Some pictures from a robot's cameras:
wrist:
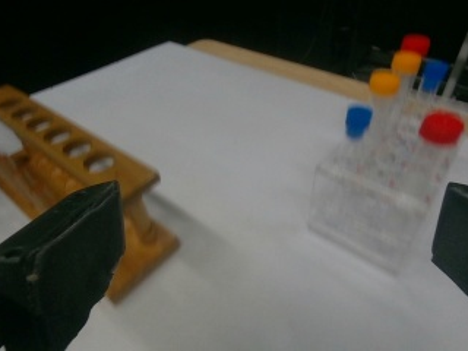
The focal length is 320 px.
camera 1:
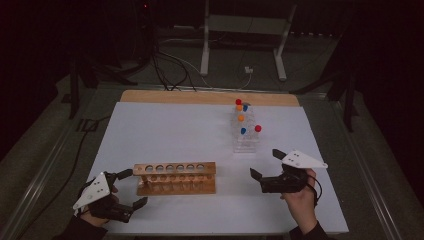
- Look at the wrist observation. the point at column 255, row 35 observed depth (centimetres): 154
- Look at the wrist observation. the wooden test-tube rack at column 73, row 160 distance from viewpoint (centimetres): 24
